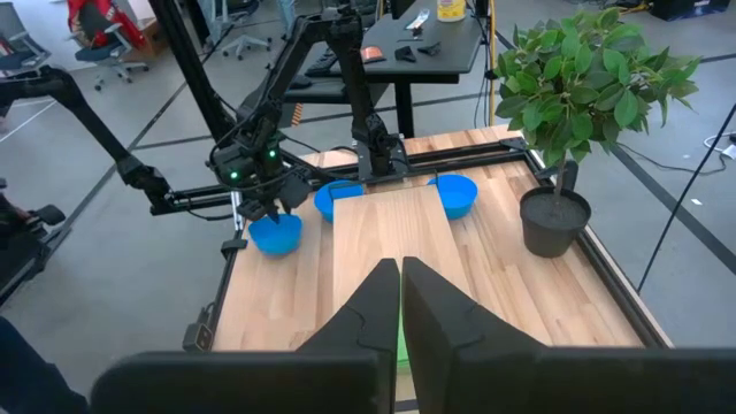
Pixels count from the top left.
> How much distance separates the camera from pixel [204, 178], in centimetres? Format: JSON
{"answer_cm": 260.6}
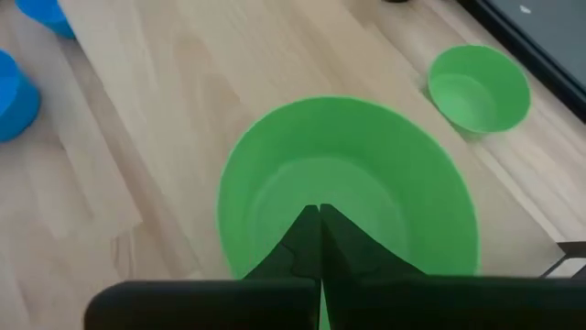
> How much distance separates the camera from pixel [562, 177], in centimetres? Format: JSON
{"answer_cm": 36.1}
